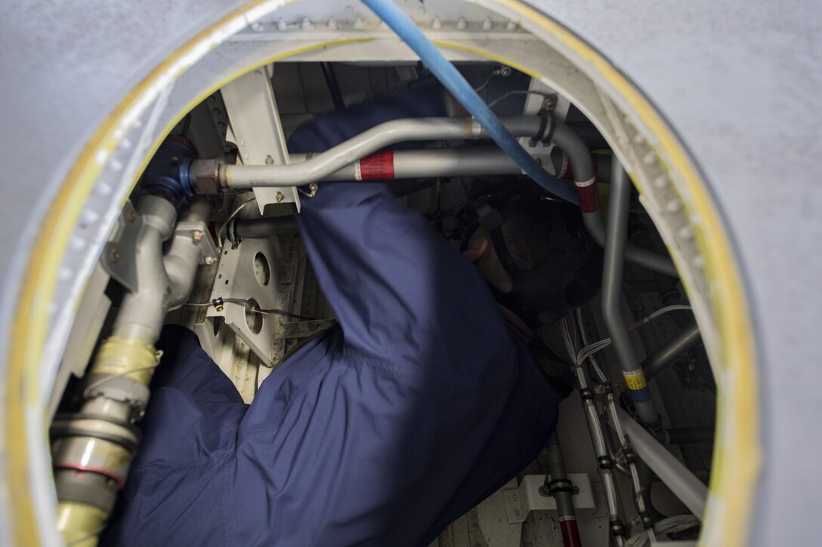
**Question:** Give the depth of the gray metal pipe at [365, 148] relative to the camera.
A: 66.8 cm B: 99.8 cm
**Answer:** A

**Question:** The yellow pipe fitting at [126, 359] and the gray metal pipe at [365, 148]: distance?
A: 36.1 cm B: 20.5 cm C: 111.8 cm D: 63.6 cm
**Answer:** A

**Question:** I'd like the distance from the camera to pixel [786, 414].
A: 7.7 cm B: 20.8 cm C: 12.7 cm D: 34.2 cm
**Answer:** D

